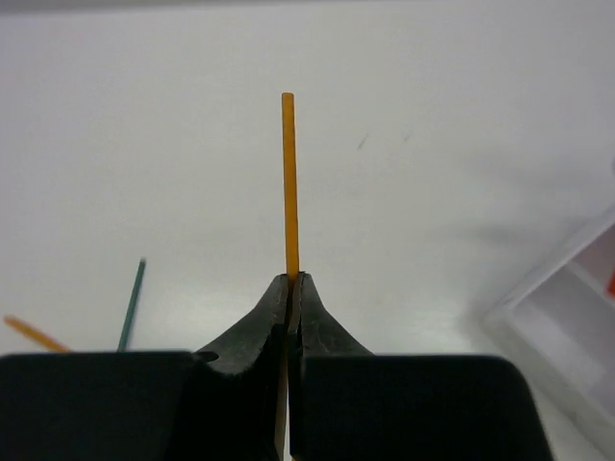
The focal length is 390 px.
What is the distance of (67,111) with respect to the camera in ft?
1.424

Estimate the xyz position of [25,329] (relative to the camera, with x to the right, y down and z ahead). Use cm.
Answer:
(-26.9, 9.5, 36.3)

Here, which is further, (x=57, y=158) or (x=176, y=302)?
(x=57, y=158)

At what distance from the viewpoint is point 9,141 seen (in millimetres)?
433

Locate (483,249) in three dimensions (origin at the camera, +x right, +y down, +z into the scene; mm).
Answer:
(151, 17, 329)

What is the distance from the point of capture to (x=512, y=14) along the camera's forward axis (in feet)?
1.285

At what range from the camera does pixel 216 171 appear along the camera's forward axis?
385 millimetres

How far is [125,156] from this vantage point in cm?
40.5

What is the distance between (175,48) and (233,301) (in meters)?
0.300

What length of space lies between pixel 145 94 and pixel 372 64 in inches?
9.81

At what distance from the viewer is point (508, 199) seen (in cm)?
33.8

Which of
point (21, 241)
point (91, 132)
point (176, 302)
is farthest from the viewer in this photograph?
point (91, 132)

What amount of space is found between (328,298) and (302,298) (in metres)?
0.226

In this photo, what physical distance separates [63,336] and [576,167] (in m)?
0.492

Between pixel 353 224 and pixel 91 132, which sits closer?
pixel 353 224

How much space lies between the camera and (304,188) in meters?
0.367

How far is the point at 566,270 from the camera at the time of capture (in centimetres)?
30.0
